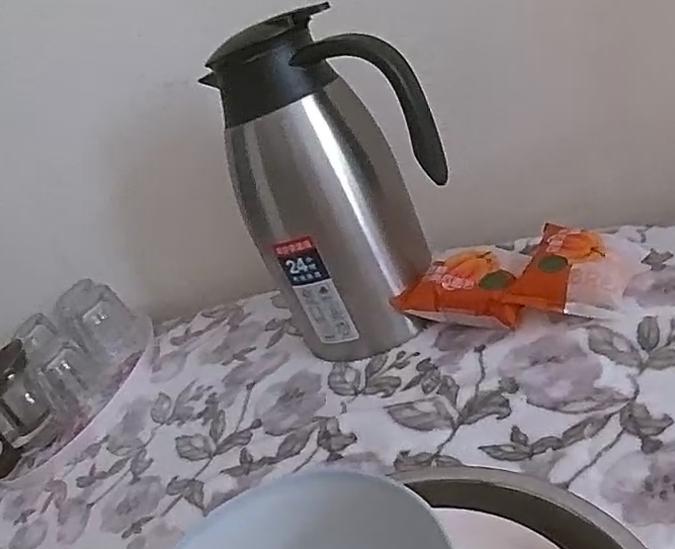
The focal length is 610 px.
- In this picture, how far from the camera is the surface at (258, 433)? Reply in plain English.
- It's roughly 47.4 centimeters from the lens.
- Please tell me the depth of the surface at (524, 542) as seen from the camera. Reply in plain English.
- Close to 22.3 centimeters.
- Camera distance of the surface at (362, 220)? Reply in plain English.
- It's roughly 45.3 centimeters from the lens.
- The surface at (269, 358) or the surface at (80, 131): which one is nearer the camera? Reply in plain English.
- Should be the surface at (269, 358).
- Depth reading at the surface at (240, 349)? Reply in plain English.
- 60.5 centimeters.
- What's the camera depth reading for the surface at (11, 390)? Reply in plain English.
- I'd say 63.9 centimeters.
- Next, the distance between the surface at (240, 349) and the surface at (11, 390). Reply in plain English.
- They're about 29.7 centimeters apart.
